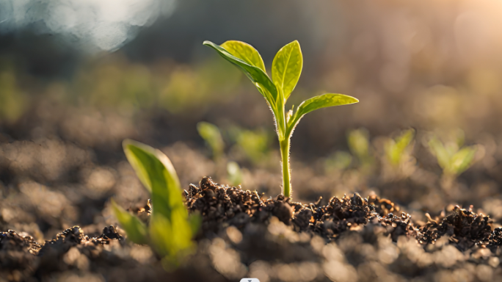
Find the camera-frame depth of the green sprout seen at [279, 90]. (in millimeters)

143 mm.

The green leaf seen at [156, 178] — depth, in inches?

4.0 in.

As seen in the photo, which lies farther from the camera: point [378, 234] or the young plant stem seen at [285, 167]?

The young plant stem seen at [285, 167].

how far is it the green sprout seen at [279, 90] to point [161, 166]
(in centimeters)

6.3 cm.

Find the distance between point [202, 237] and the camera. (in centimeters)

11.6 cm.

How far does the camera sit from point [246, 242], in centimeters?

11.7 cm.

